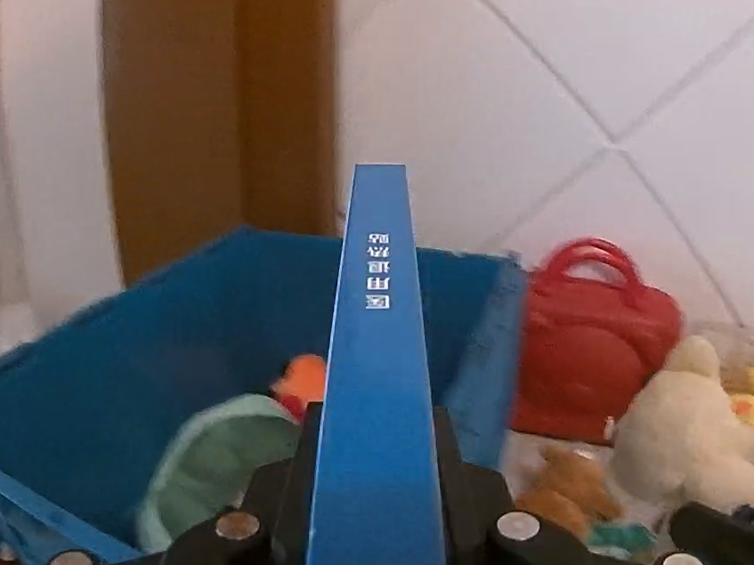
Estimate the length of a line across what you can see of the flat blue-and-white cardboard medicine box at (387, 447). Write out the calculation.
True span ≈ 2.0 cm
Edge pixels: (317, 450), (434, 446)
Span in the image = sqrt((434 - 317)^2 + (450 - 446)^2) = 117 px
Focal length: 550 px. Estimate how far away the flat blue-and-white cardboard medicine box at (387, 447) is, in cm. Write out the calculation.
Depth = focal length * true span / span in the image = 550 * 2.0 / 117 = 9.4 cm
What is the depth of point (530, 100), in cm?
77.2
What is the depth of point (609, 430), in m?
0.737
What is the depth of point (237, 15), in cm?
72.6
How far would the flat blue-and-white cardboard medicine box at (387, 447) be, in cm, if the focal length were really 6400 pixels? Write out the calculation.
Depth = focal length * true span / span in the image = 6400 * 2.0 / 117 = 109.4 cm
